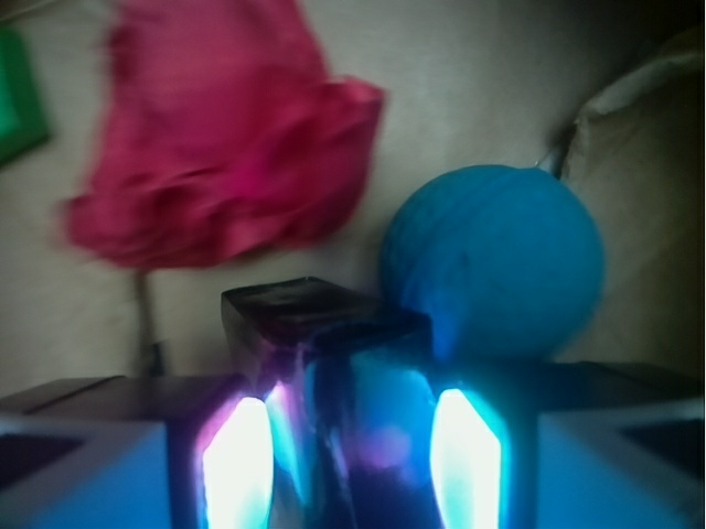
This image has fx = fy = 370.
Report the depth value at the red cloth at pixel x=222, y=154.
4.2 centimetres

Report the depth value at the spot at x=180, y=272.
9.2 centimetres

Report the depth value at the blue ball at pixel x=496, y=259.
5.3 centimetres

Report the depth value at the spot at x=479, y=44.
7.7 centimetres

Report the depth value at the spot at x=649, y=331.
8.9 centimetres

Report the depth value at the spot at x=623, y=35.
7.6 centimetres

